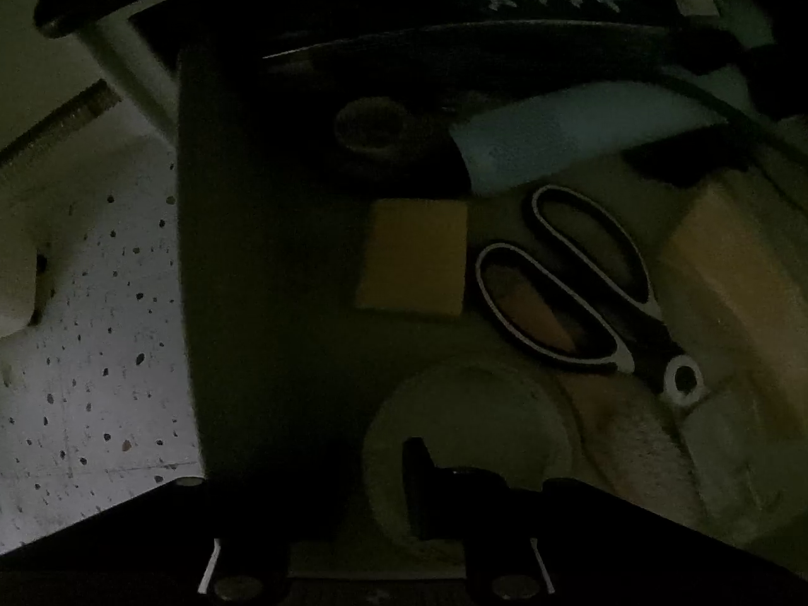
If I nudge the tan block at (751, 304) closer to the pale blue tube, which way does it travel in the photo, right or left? left
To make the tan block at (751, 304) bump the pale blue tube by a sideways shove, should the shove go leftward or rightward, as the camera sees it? leftward
